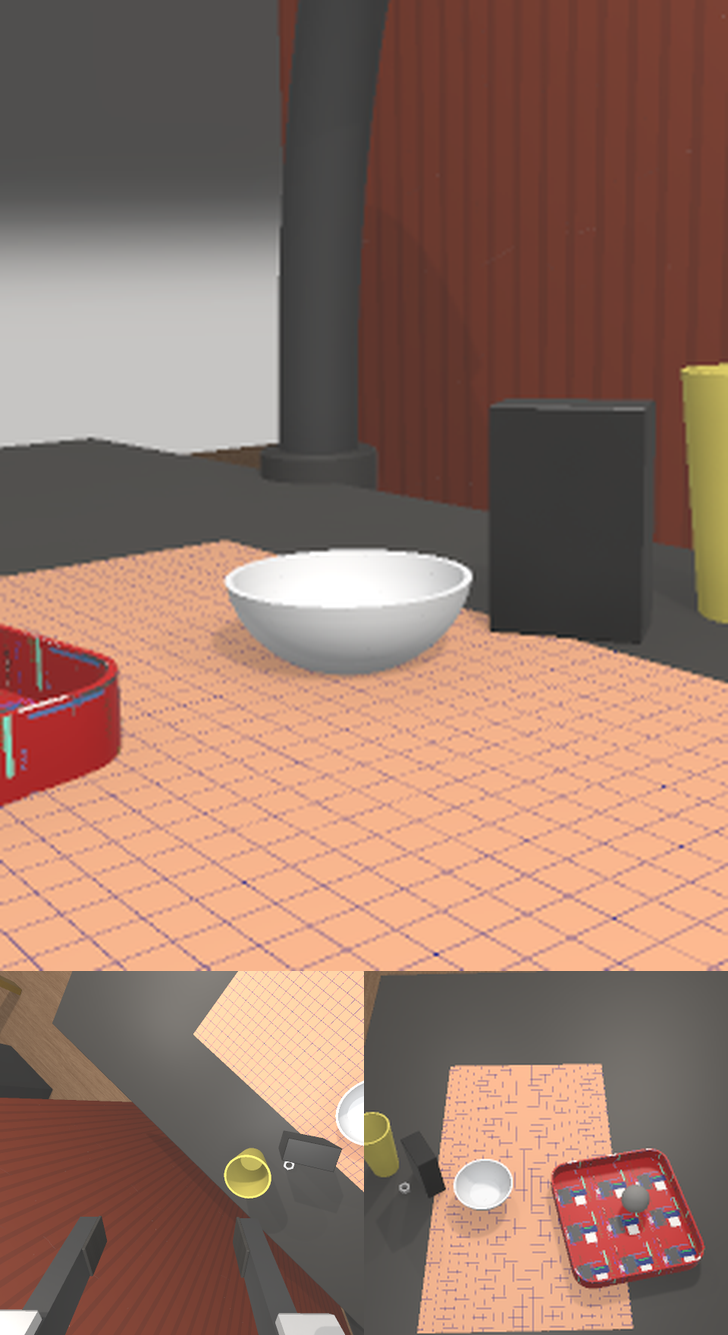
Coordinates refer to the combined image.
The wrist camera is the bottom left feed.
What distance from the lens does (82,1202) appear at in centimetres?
49.9

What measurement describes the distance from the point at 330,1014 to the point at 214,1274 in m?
0.64

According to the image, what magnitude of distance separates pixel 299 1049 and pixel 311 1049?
0.02m

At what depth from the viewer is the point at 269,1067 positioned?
0.36 m

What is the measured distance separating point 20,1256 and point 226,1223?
0.67 meters

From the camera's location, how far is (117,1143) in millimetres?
767

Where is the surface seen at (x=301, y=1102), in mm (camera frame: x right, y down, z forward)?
(204, -86, 357)

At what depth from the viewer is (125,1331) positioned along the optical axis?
0.37m

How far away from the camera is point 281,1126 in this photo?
0.38 metres

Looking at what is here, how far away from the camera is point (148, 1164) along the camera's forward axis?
2.586ft

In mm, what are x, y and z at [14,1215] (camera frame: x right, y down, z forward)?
(-308, 115, 391)

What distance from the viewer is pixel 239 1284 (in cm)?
63.3

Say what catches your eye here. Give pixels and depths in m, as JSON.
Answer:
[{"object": "box", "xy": [308, 1150], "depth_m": 0.280}, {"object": "cup", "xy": [248, 1174], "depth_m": 0.389}, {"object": "nut", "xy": [288, 1167], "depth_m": 0.379}]

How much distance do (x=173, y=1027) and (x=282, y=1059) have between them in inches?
8.51

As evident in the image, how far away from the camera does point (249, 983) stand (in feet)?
1.15
